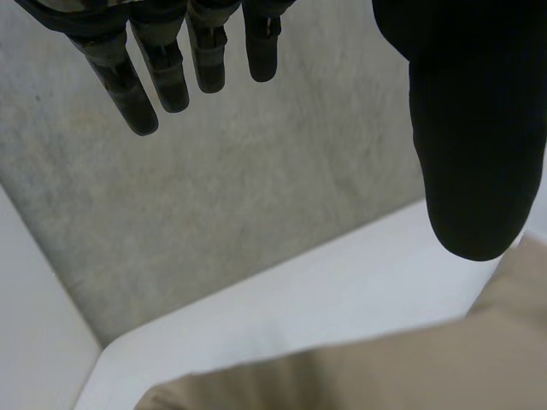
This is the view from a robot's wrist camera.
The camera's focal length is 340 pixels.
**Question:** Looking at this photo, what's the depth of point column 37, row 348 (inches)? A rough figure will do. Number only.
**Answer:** 21

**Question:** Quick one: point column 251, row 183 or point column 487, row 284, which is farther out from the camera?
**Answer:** point column 251, row 183

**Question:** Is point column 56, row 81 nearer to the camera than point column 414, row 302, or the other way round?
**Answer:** point column 414, row 302

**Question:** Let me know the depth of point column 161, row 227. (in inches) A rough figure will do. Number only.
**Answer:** 26

